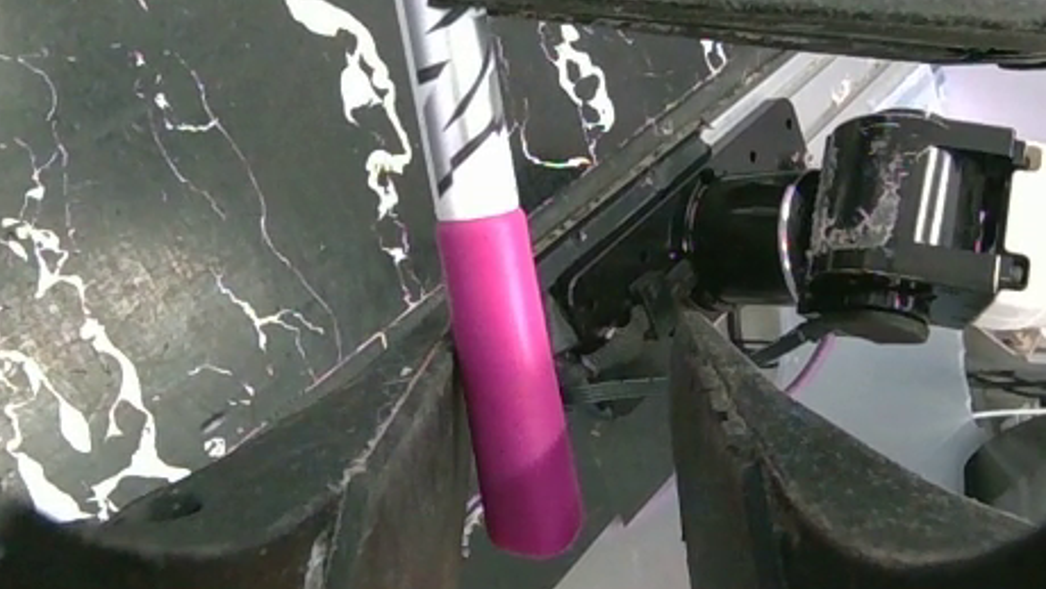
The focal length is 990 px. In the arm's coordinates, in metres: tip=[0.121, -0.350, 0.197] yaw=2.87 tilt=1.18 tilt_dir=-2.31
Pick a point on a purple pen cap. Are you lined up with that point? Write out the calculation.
Purple pen cap: at (517, 419)
Going straight down, the gripper lands at: (87, 321)
Gap right in the picture ~ -0.025 m (measured parallel to the ground, though from here the point appears right of the landing spot)
Gap up in the picture ~ -0.009 m
Picture right, in the arm's axes = (cos(yaw), sin(yaw)) = (cos(2.87), sin(2.87)) = (-0.963, 0.268)
Picture up, in the arm's axes = (-sin(yaw), cos(yaw)) = (-0.268, -0.963)
Move = gap right * picture right + gap up * picture up = -0.025 * (-0.963, 0.268) + (-0.009) * (-0.268, -0.963) = (0.026, 0.002) m
Target = tip + move = (0.121, -0.350) + (0.026, 0.002) = (0.147, -0.348) m
Length of the move = sqrt(0.026**2 + 0.002**2) = 0.026 m
Lined up (within 0.02 m)? 0.026 >= 0.02, so no
